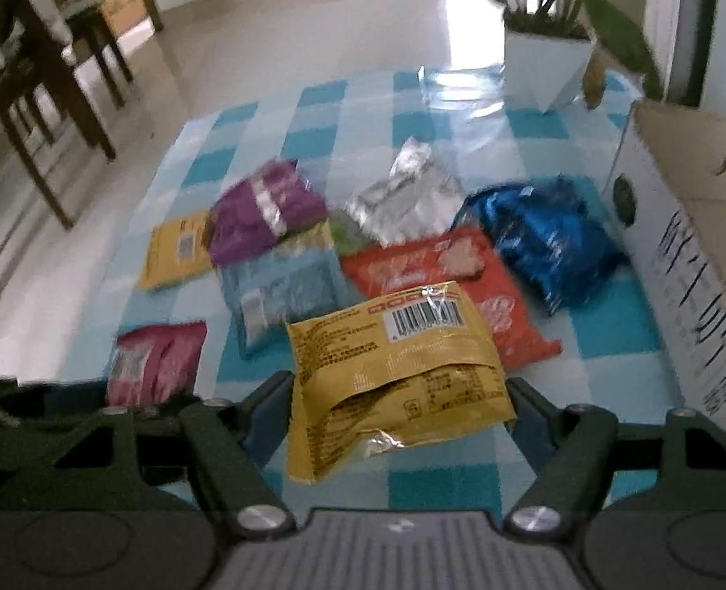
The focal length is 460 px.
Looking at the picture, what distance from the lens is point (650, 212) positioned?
24.0cm

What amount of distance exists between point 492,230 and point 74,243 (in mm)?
1075

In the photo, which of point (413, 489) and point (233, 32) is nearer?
point (413, 489)

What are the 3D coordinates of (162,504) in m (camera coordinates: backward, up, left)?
(-0.058, -0.030, 0.030)

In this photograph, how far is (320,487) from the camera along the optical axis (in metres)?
0.23

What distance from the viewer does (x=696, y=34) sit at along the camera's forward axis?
1.298 feet

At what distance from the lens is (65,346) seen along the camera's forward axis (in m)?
0.77

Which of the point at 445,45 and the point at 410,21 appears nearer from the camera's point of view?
the point at 445,45

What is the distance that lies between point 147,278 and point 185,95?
1367 mm

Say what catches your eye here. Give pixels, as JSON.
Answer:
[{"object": "yellow snack packet", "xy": [398, 359]}]

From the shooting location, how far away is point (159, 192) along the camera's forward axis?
17.98 inches

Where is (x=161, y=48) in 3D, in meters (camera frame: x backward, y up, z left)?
(-2.051, 1.289, 1.106)

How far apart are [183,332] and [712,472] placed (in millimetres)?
218

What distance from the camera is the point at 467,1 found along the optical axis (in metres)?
1.64

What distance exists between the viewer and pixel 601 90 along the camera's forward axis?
0.40m

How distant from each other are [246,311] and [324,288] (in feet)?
0.18

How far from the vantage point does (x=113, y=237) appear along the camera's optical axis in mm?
955

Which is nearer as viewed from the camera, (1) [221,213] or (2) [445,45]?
(1) [221,213]
